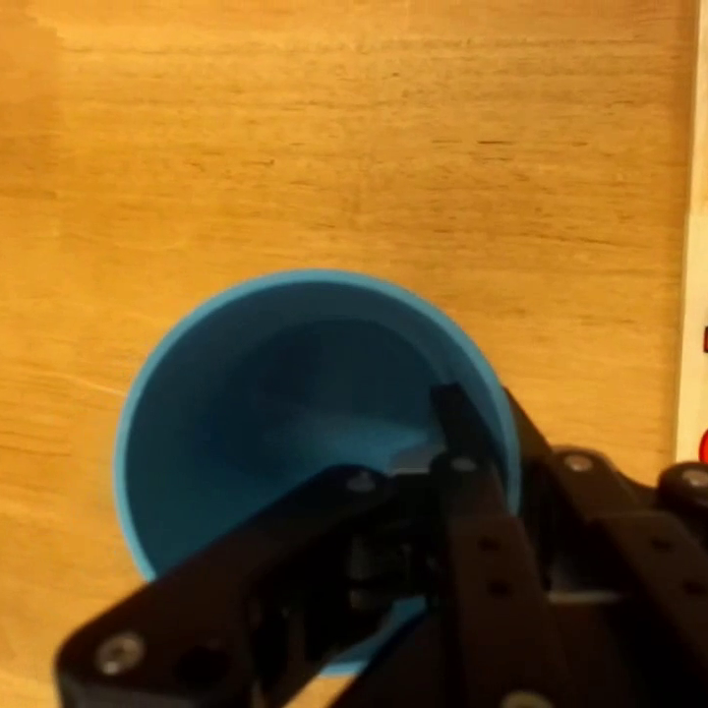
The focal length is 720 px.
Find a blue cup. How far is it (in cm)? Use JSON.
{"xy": [254, 413], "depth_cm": 19.9}
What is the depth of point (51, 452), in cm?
34.3
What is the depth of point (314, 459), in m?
0.206
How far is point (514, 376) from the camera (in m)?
0.278
